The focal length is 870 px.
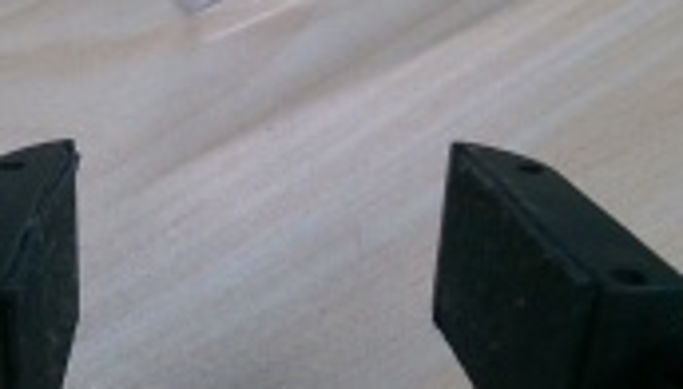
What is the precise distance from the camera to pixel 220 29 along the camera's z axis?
174 mm

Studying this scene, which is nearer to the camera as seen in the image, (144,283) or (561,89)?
(144,283)

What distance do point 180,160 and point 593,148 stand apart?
0.08 meters

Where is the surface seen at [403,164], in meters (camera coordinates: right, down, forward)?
(0.010, -0.005, 0.163)

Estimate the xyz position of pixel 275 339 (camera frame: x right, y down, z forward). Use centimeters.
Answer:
(-1.1, 2.4, 14.0)

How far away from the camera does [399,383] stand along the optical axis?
5.49 inches

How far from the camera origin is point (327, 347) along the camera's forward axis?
14.1 centimetres

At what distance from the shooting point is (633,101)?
0.587ft

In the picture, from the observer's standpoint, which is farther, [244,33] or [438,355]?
[244,33]

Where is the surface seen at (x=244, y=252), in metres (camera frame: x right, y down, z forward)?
(-0.017, 0.010, 0.148)

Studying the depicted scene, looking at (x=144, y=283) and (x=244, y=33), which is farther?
(x=244, y=33)

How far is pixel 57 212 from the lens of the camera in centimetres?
9.0

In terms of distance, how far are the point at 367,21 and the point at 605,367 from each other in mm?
113

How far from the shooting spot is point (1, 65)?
6.34 inches

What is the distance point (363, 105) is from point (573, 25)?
0.165 ft

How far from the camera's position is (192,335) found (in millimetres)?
138

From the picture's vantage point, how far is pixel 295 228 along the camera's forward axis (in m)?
0.15

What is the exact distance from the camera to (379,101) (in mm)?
170

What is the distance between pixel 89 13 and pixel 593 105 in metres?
0.10

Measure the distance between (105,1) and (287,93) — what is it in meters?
0.04
